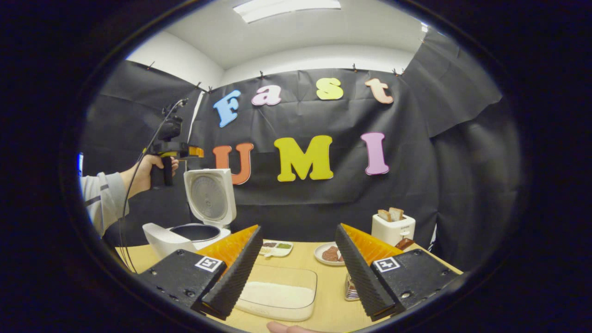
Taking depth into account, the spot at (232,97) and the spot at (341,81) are 35.7 inches apart.
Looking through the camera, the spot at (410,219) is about 15.8 inches away.
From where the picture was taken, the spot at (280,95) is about 38.9 inches away.
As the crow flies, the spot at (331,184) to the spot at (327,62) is 54.6 inches.
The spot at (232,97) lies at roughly 40.4 inches from the camera.
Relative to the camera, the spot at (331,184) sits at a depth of 34.7 inches.
